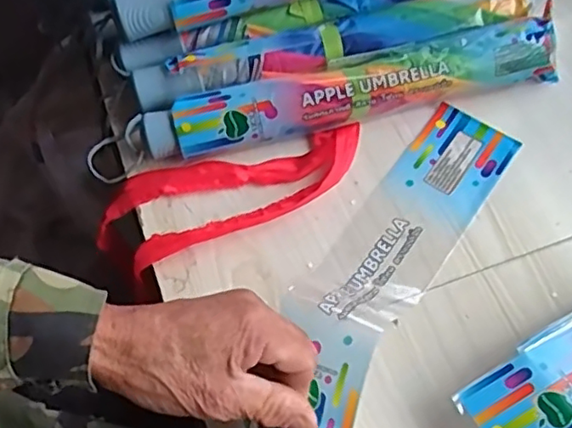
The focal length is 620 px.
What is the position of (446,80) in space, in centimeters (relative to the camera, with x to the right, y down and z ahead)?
(12.9, -10.7, 50.4)

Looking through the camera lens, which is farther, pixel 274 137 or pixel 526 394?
pixel 274 137

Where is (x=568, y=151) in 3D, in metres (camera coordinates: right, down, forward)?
(0.230, -0.051, 0.514)

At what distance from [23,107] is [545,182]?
70.3 cm

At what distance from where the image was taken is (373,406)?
0.425m

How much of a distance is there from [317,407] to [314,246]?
0.421 feet

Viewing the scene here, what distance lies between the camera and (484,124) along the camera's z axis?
52.4cm

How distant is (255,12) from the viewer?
20.73 inches

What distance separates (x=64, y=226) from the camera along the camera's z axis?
876 mm

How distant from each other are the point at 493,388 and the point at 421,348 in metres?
0.057

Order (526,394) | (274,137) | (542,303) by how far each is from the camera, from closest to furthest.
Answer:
(526,394)
(542,303)
(274,137)

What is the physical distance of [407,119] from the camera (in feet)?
1.741

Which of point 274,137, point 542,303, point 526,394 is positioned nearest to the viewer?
point 526,394

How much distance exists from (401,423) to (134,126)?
1.010ft

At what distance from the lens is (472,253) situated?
47.6cm

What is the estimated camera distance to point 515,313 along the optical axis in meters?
0.453

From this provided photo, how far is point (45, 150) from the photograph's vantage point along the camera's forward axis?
2.791 feet

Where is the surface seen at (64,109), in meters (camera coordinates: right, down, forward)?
(-0.307, -0.145, 0.853)

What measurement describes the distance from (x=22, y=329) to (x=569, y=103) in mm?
461

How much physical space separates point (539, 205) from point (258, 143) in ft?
0.744

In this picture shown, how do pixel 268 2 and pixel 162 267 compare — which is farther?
pixel 268 2

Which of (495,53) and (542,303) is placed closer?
(542,303)

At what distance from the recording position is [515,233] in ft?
1.585
